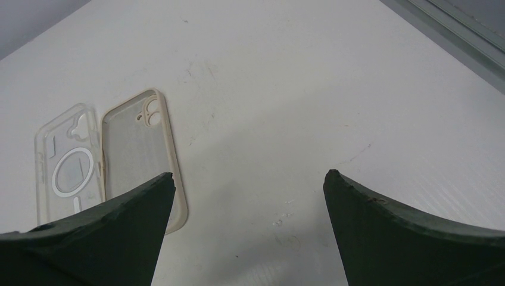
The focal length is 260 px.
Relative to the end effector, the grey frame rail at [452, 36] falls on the right.
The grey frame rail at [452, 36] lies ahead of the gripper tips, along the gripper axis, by 5 inches.
